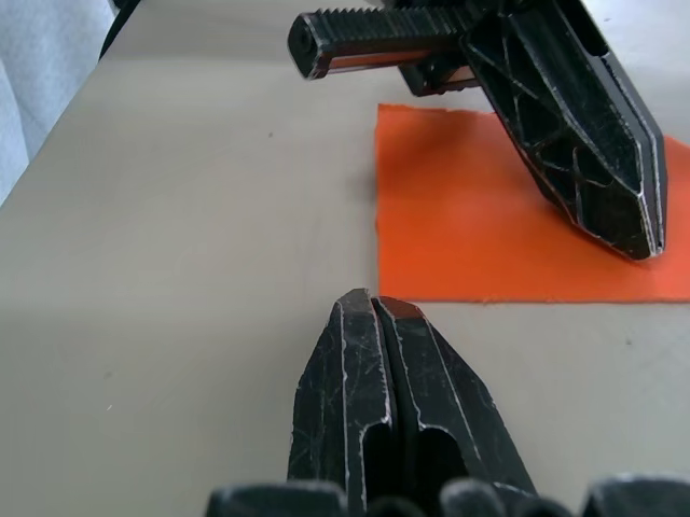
**Question:** farther from camera: the surface at [237, 196] or the surface at [114, 52]?
**Answer:** surface at [114, 52]

**Question:** farther from camera: the surface at [456, 430] or the surface at [97, 379]?
**Answer:** surface at [97, 379]

**Question:** farther from camera: the surface at [629, 405] or the surface at [414, 242]?
**Answer:** surface at [414, 242]

**Question:** Taking 8 in as the threshold, is the surface at [520, 376] beyond it from the camera? Reply YES or NO.
**Answer:** NO

**Question:** Estimate the distance that separates the surface at [114, 52] and the surface at [237, 196]. [inches] Round it.
**Answer:** 6

**Question:** The surface at [97, 379] from the surface at [629, 405], distance, in inches? Round it.
**Answer:** 5

